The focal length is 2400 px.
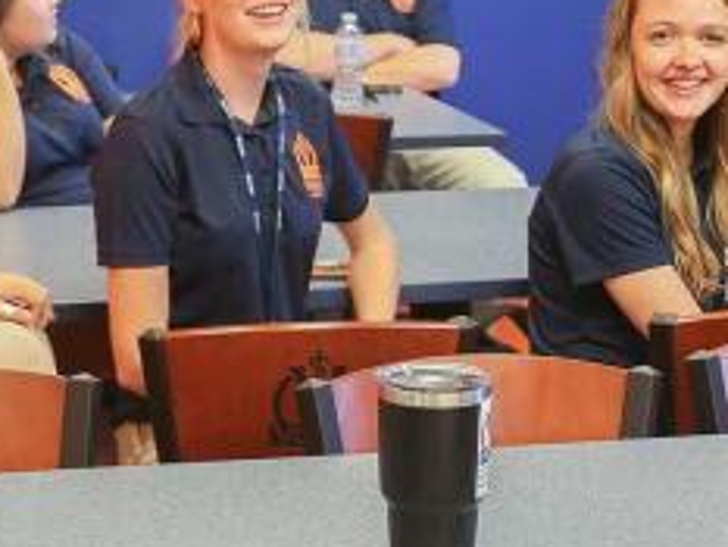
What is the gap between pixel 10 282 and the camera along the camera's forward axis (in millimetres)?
3829

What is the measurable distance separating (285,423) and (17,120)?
1.78 meters

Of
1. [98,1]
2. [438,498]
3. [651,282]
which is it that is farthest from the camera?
[98,1]

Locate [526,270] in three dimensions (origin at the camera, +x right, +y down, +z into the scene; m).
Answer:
(0.28, -0.01, 4.13)

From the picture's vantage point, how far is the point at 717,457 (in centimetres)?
278

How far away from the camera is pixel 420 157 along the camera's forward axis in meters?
6.57

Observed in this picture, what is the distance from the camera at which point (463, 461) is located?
224 cm

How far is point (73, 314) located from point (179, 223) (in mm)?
288

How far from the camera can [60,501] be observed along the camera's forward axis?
2.58m

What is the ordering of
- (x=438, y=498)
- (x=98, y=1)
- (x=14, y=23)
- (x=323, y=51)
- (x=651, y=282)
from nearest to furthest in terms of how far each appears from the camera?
(x=438, y=498)
(x=651, y=282)
(x=14, y=23)
(x=323, y=51)
(x=98, y=1)

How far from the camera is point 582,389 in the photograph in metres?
2.96

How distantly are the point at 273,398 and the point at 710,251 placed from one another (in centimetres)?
92

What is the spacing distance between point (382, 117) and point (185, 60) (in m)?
1.79

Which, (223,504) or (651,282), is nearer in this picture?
(223,504)

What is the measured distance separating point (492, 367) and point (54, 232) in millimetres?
1675

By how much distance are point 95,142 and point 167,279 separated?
1.51m

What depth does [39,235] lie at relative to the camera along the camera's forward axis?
14.4 ft

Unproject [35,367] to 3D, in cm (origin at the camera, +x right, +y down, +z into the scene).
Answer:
(-52, 15, 379)

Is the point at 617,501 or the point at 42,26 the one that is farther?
the point at 42,26

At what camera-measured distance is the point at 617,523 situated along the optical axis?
2524mm

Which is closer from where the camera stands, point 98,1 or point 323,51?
point 323,51

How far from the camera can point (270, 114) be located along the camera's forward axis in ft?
12.5

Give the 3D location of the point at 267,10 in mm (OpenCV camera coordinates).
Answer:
(-149, -402, 3696)
